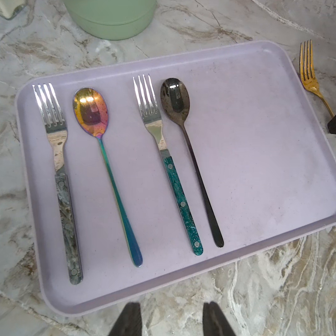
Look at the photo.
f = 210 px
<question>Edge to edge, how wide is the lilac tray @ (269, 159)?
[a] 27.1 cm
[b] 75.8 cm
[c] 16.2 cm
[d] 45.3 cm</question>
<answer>a</answer>
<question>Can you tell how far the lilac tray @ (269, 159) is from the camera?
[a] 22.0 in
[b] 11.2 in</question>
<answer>b</answer>
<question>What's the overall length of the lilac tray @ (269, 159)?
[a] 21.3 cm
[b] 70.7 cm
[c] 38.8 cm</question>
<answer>c</answer>
